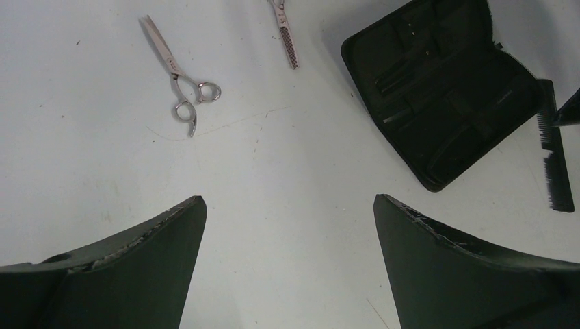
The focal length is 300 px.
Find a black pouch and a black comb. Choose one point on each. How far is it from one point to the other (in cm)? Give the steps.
Black pouch: at (450, 92), depth ≈ 37.9 cm
Black comb: at (550, 136), depth ≈ 38.9 cm
Gap in the image plane ≈ 15.1 cm
Depth gap = 38.9 - 37.9 = 1.0 cm
Straight-line distance = √(gap in the image plane² + depth gap²) = √(15.1² + 1.0²) = 15.1 cm
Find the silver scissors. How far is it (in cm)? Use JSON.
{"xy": [174, 68], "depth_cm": 35.2}
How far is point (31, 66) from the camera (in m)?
0.34
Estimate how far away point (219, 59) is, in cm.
36.7
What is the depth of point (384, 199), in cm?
13.6
